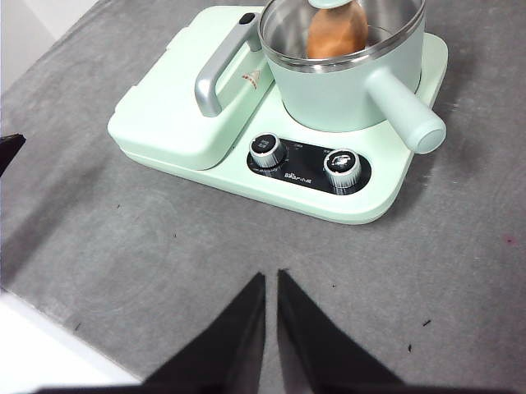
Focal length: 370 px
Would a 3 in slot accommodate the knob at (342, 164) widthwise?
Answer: yes
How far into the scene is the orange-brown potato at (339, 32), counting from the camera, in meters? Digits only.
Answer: 0.353
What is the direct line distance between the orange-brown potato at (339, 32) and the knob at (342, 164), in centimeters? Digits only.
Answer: 12.6
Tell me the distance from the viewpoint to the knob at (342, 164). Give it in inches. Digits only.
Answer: 13.6
